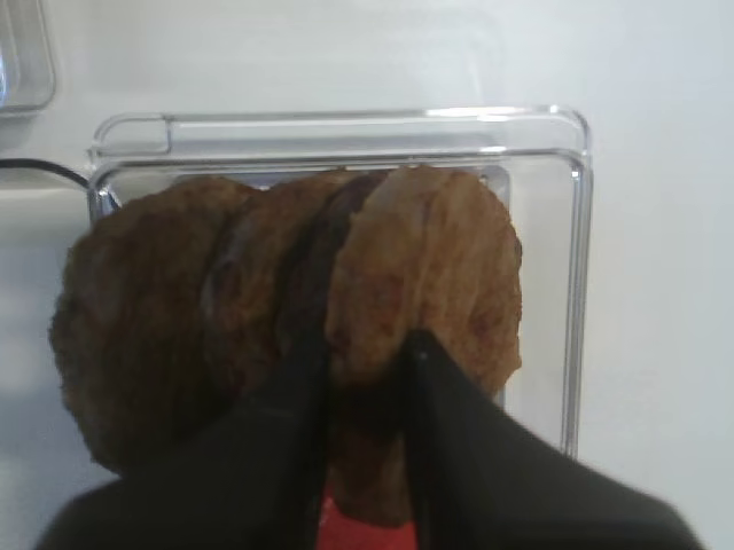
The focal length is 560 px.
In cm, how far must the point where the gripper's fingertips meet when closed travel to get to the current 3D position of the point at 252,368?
3.8

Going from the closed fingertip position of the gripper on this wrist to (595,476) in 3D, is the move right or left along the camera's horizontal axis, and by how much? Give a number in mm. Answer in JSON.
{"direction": "right", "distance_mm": 26}

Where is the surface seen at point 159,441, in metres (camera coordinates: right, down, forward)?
(-0.054, 0.047, 0.145)

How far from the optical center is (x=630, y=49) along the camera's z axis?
7.76 inches

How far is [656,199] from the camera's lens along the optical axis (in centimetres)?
20.9

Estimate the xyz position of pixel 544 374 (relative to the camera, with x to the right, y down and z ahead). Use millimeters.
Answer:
(68, 46, 221)

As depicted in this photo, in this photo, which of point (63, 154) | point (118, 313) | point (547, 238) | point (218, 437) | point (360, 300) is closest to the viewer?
point (218, 437)

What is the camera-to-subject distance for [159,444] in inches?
5.71

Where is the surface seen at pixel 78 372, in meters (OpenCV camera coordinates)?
(-0.070, 0.028, 0.136)

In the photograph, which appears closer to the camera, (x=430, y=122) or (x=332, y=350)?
(x=332, y=350)

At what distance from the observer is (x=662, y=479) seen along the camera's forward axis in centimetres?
23.5

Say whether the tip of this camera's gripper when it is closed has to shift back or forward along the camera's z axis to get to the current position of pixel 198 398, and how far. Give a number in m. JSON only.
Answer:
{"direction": "forward", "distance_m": 0.029}

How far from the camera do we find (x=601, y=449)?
230 mm

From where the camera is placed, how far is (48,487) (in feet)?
0.694

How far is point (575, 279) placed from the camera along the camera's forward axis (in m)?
0.213

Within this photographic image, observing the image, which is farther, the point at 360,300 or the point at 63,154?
the point at 63,154

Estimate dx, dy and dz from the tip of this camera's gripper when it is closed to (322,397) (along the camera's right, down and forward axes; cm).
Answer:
(-0.8, -0.8, -2.1)

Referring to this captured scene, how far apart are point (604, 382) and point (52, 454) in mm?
213

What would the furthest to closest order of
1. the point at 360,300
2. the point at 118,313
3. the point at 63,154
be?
the point at 63,154, the point at 118,313, the point at 360,300

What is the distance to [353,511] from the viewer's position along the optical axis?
11.9cm

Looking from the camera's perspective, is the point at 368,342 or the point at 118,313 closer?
the point at 368,342

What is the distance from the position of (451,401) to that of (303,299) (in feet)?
0.175

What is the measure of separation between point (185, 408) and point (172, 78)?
10.7 cm

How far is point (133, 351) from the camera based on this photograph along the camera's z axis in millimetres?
137

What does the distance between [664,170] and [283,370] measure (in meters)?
0.173

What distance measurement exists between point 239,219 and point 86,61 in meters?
0.086

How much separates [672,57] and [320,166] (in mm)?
130
